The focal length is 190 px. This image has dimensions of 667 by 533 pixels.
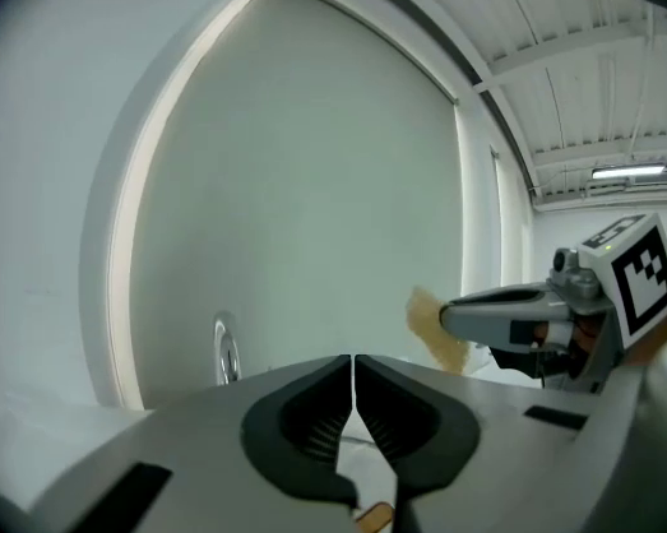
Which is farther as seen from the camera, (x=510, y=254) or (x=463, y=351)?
(x=510, y=254)

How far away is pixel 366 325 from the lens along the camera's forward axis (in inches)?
25.73

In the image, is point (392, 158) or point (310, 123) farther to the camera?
point (392, 158)

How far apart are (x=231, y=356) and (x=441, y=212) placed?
1.084 metres

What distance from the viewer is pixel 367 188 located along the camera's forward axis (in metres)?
0.651

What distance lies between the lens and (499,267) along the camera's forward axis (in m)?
1.040

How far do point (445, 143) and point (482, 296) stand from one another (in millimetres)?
1306

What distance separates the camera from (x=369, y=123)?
65.5 centimetres

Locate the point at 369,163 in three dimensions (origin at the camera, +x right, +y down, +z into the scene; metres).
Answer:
(0.129, -0.384, 0.654)

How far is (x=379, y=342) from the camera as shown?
688 millimetres

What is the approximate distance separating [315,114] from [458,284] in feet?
3.734

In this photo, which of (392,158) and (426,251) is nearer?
(392,158)

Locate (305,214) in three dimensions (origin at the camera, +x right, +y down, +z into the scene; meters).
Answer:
(-0.081, -0.147, 0.534)

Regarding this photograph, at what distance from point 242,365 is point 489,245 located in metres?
1.384

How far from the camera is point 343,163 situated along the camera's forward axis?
596 mm

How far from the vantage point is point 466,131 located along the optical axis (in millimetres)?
1073

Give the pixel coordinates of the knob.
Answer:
(374, 520)

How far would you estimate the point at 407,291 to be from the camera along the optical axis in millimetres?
765
